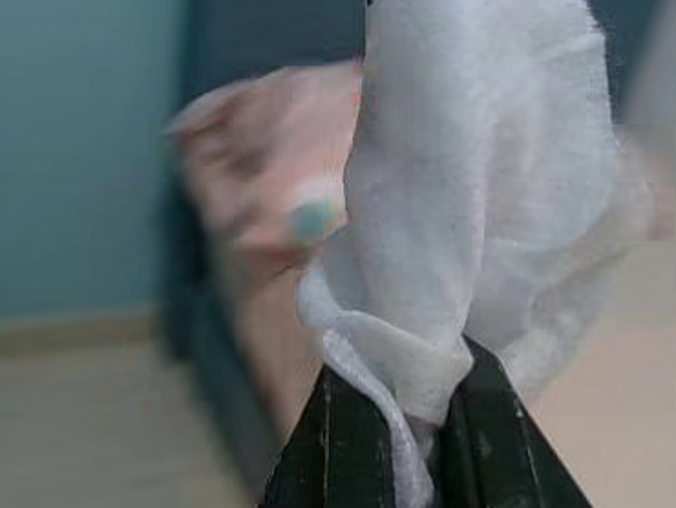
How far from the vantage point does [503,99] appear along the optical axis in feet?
0.303

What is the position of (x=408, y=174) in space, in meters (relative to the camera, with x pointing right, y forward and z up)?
(0.009, 0.091, 0.010)

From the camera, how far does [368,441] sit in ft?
0.244

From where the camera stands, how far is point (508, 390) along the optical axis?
84mm

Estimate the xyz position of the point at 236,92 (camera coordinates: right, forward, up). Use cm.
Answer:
(-12.7, 93.3, 20.4)

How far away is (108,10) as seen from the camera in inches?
38.31

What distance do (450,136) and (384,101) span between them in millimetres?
10

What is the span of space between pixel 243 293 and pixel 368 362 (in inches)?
33.08

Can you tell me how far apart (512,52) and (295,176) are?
0.709 m

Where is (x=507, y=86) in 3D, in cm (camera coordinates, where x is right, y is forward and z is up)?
(2.1, 9.2, 2.1)

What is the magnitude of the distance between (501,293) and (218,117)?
2.870ft

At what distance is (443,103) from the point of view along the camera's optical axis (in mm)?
89

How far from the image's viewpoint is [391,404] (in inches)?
3.11

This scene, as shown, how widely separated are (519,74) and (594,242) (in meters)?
0.025

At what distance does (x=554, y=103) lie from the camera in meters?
0.095

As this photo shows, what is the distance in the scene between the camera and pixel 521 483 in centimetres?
7.3

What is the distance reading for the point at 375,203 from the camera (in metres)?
0.093
